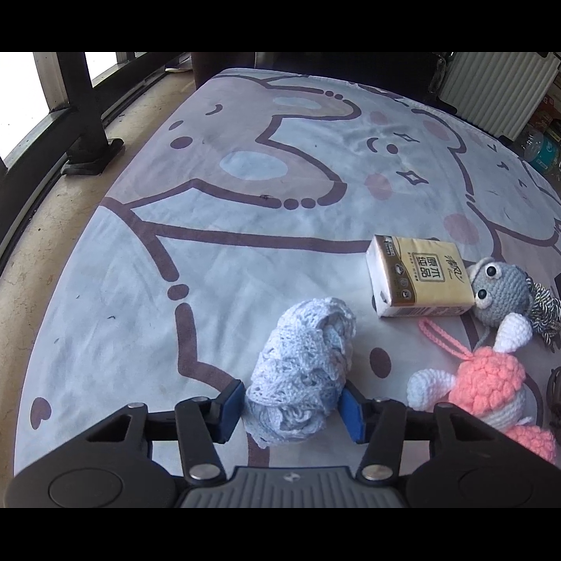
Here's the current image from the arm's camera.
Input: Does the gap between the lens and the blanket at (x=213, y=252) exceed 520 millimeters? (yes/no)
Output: no
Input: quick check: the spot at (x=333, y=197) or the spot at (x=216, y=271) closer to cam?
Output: the spot at (x=216, y=271)
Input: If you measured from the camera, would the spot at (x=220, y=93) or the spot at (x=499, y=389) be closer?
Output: the spot at (x=499, y=389)
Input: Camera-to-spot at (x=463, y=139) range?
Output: 376 millimeters
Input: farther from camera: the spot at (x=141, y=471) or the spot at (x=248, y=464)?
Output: the spot at (x=248, y=464)
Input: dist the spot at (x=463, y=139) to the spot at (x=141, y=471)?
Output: 546 millimeters
